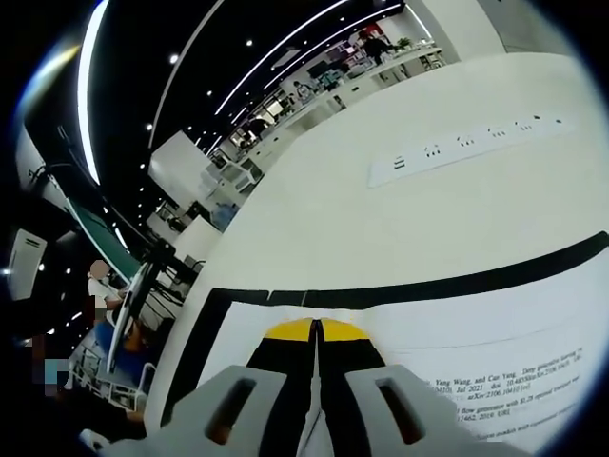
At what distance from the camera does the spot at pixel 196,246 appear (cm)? Its depth is about 162.0 cm.
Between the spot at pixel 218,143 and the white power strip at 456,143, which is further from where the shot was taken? Probably the spot at pixel 218,143.
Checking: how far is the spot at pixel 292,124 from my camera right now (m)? The depth is 2.233 m.
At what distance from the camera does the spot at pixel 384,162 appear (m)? I'd estimate 0.227 m.
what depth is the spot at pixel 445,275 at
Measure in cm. 9.8 cm, roughly.
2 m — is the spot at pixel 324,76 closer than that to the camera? No.
